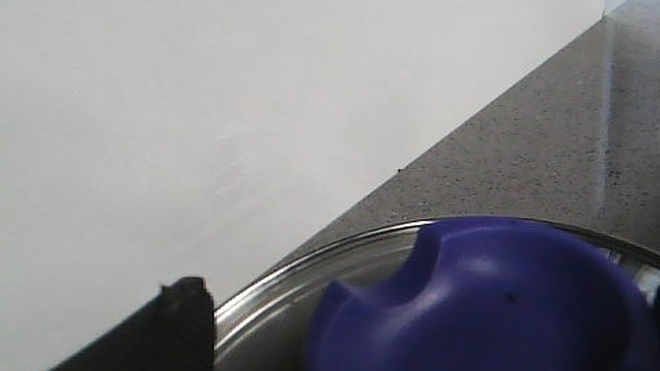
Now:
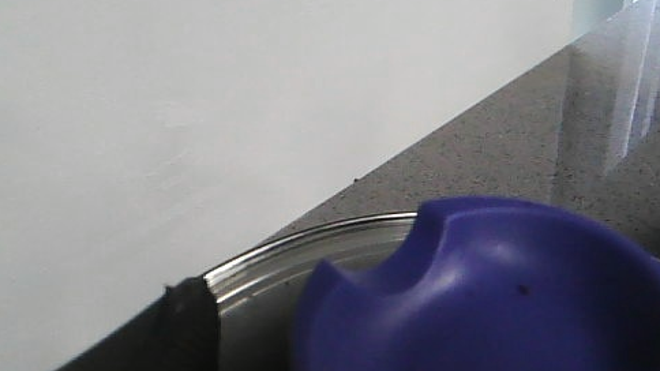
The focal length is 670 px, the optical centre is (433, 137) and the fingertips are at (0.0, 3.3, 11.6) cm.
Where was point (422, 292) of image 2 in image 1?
[422, 302]
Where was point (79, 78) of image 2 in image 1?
[136, 99]
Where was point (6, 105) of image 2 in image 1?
[76, 128]
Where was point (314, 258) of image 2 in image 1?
[344, 266]
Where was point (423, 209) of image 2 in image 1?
[424, 229]
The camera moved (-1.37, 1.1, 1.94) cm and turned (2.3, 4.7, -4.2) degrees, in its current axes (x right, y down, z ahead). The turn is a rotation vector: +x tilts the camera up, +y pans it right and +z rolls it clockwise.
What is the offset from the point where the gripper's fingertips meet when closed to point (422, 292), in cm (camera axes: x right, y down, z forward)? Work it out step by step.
In image 1: (422, 302)
Lens distortion: small
Corrected for the turn = (422, 302) rotated by (-2.3, -4.7, 4.2) degrees = (353, 329)
Disparity in x = 353 - 422 = -69 px
Pixels from centre = 353 - 433 = -80 px
Depth = (focal length × move right - pixels from centre × move ahead) / disparity = (670 × (-1.37) - (-80) × 1.94) / (-69) = (-917.9 - (-155.2)) / (-69) = -762.7 / (-69) = 11.1 cm
Right of the camera = (x - centre x) × depth / focal length = (422 - 433) × 11.1 / 670 = -0.2 cm
Down from the camera = (y - centre y) × depth / focal length = (292 - 137) × 11.1 / 670 = 2.6 cm
Offset = (right, down, depth) - fingertips = (-0.2, 2.6, 11.1) - (0.0, 3.3, 11.6) = (-0.2, -0.7, -0.5) cm
Between the fingers? yes
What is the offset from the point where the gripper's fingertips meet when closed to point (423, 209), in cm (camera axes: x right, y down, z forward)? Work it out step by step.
In image 1: (424, 229)
Lens distortion: small
Corrected for the turn = (424, 229) rotated by (-2.3, -4.7, 4.2) degrees = (361, 254)
Disparity in x = 361 - 423 = -62 px
Pixels from centre = 361 - 433 = -72 px
Depth = (focal length × move right - pixels from centre × move ahead) / disparity = (670 × (-1.37) - (-72) × 1.94) / (-62) = (-917.9 - (-139.68)) / (-62) = -778.22 / (-62) = 12.6 cm
Right of the camera = (x - centre x) × depth / focal length = (423 - 433) × 12.6 / 670 = -0.2 cm
Down from the camera = (y - centre y) × depth / focal length = (209 - 137) × 12.6 / 670 = 1.4 cm
Offset = (right, down, depth) - fingertips = (-0.2, 1.4, 12.6) - (0.0, 3.3, 11.6) = (-0.2, -1.9, 1.0) cm
Between the fingers? no
